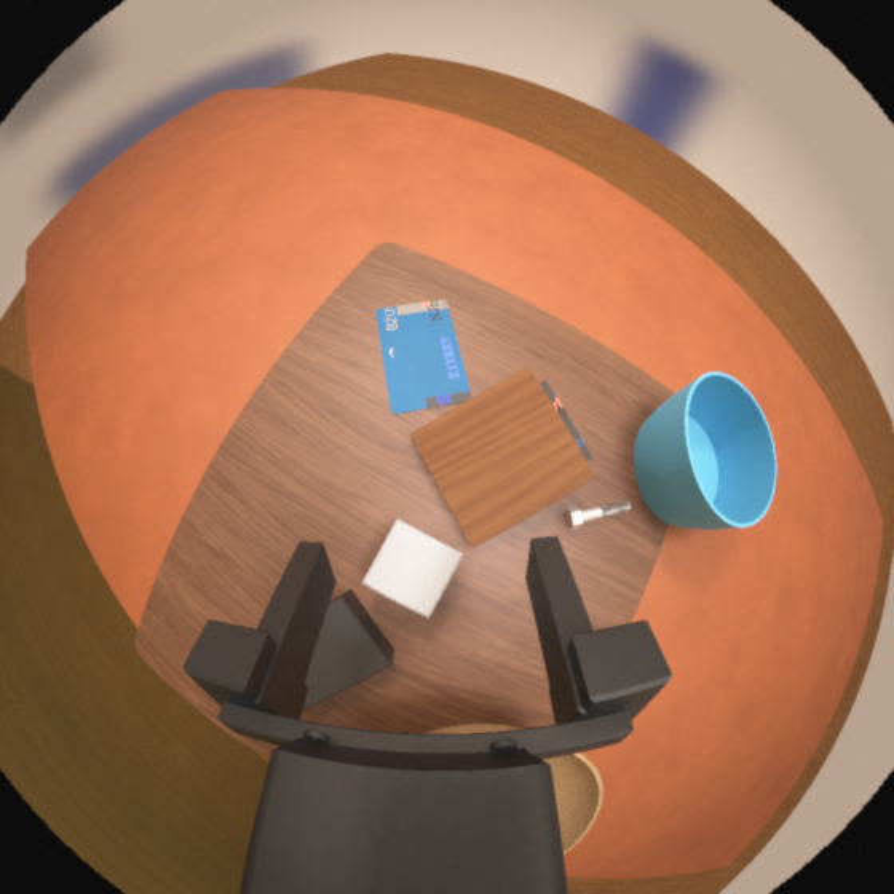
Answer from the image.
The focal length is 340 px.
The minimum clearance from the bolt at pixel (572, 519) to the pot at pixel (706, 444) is 0.017 metres.
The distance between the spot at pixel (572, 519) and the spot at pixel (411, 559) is 0.103 metres.
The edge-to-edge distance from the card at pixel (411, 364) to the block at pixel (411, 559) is 0.069 metres.
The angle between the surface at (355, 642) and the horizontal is 0°.
